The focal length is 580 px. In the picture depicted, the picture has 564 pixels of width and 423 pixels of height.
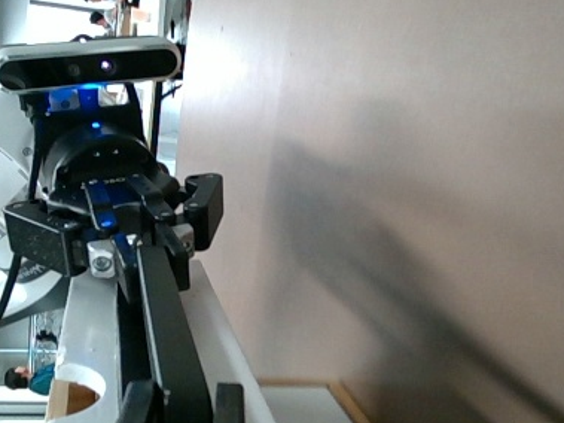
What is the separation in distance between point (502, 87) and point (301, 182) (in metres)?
0.265

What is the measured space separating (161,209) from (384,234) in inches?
6.17

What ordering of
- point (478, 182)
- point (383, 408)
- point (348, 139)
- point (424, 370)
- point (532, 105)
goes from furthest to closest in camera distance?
1. point (348, 139)
2. point (383, 408)
3. point (424, 370)
4. point (478, 182)
5. point (532, 105)

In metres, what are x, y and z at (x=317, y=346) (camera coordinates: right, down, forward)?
(0.027, 0.106, 0.457)

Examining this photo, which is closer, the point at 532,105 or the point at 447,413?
the point at 532,105

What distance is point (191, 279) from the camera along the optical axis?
27.6 cm

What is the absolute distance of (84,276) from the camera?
0.275 meters

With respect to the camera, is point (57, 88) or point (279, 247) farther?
point (279, 247)

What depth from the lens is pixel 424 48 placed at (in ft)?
1.131

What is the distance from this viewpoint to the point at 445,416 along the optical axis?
11.48 inches

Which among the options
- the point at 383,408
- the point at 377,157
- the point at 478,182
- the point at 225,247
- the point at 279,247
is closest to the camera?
the point at 478,182

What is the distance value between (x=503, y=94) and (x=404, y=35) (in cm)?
11.4

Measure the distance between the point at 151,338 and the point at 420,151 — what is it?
0.705ft

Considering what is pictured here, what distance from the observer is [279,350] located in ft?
1.776

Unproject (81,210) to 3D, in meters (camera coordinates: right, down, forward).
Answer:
(-0.100, 0.000, 0.280)

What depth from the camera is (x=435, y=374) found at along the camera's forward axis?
1.001 feet

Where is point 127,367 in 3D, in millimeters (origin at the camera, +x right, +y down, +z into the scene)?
(-54, 55, 198)

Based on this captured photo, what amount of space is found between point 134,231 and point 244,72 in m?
0.529

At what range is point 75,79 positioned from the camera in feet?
1.006

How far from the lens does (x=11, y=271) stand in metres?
0.393

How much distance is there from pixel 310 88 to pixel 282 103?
3.24 inches

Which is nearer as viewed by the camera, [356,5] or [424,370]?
[424,370]

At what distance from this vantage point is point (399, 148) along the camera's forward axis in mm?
364
